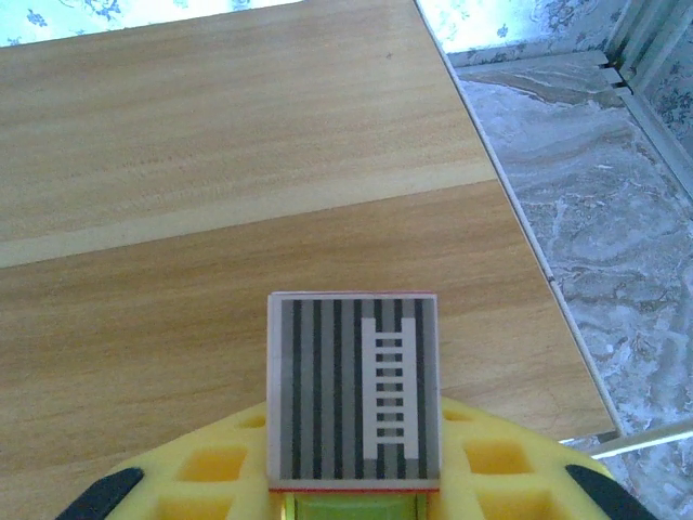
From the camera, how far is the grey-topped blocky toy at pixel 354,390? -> That's 6.3 cm.
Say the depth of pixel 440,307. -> Looks like 11.6 cm.
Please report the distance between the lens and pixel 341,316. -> Approximately 6.6 cm.
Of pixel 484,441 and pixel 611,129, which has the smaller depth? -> Pixel 484,441.
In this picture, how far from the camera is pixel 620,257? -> 30.2 cm.
